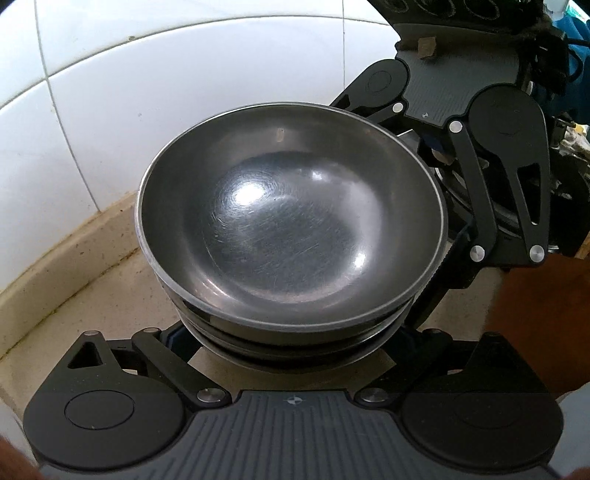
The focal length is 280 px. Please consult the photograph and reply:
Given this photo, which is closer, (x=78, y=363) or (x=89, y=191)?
(x=78, y=363)

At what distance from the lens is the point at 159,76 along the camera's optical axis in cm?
19.1

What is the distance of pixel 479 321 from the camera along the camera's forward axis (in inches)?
5.82

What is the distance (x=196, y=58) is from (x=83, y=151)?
136mm

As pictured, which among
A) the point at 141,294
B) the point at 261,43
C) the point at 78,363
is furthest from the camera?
the point at 261,43

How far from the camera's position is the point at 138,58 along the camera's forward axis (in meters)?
0.167

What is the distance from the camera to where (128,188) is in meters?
0.229

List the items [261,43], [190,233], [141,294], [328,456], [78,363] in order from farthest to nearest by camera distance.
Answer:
1. [261,43]
2. [141,294]
3. [190,233]
4. [78,363]
5. [328,456]

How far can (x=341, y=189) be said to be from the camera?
0.143 metres

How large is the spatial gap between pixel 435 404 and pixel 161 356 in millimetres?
80

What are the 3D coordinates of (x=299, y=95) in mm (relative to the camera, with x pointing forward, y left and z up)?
(312, -4, 194)

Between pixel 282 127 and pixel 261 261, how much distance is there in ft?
0.241

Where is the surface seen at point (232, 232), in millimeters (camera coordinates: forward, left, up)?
(134, 31, 8)

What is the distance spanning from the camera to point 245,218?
5.46 inches

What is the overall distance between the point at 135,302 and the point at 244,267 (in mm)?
109

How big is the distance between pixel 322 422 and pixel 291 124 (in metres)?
0.137

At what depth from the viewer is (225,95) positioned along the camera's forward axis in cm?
24.9

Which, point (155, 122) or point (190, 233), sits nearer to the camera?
point (190, 233)

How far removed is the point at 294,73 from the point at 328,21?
0.096 metres

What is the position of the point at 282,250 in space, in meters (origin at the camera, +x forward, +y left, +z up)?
(0.132, 0.006, -0.001)

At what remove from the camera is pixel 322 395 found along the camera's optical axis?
0.062 metres

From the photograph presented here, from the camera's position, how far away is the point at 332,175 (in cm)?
14.5

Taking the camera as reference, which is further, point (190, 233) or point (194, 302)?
point (190, 233)
